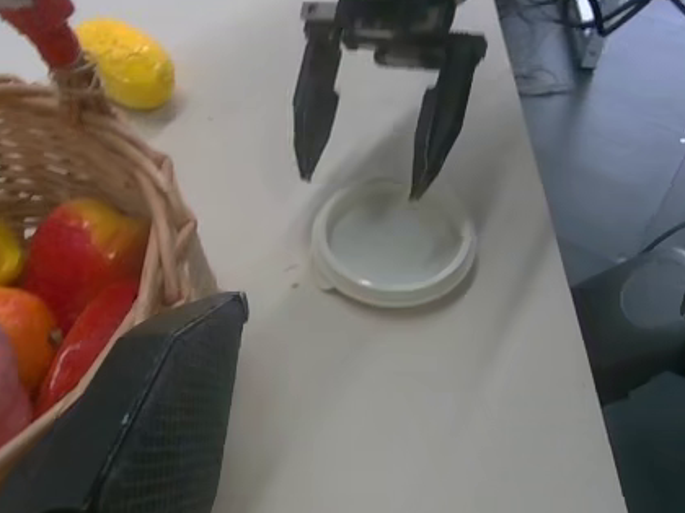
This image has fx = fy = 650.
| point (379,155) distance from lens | 0.382 metres |
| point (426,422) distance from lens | 0.275 metres |
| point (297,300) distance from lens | 0.318 metres |
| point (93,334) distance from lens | 0.245 metres |
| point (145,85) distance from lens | 0.395 metres |
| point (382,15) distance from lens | 0.289 metres |
